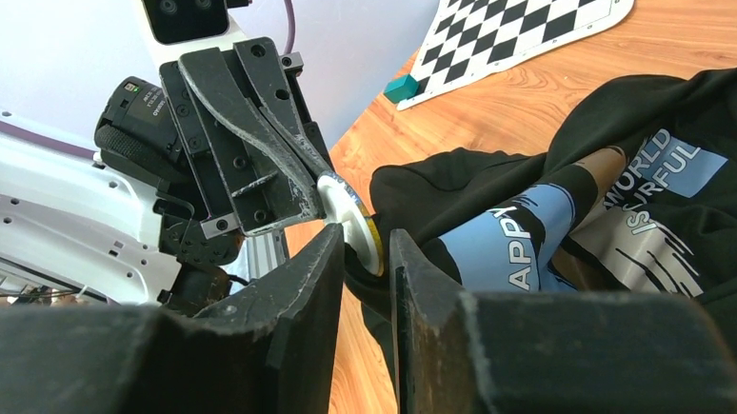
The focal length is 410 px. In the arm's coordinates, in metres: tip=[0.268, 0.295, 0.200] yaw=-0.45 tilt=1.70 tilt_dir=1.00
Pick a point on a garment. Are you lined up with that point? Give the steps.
Garment: pixel (646, 209)
Going straight down, the gripper lands at: (366, 232)
Error right in the image ≈ 0.081 m
Error up in the image ≈ 0.068 m
Image right, in the arm's axes = (cos(yaw), sin(yaw)) = (cos(-0.45), sin(-0.45)) = (0.900, -0.435)
Image up, in the arm's axes = (-sin(yaw), cos(yaw)) = (0.435, 0.900)
Move = error right × image right + error up × image up = 0.081 × (0.900, -0.435) + 0.068 × (0.435, 0.900) = (0.102, 0.026) m
Target = tip + move = (0.268, 0.295) + (0.102, 0.026) = (0.370, 0.321) m
Length of the move = √(0.102² + 0.026²) = 0.105 m
Lined up (within 0.02 m)? 0.105 ≥ 0.02, so no
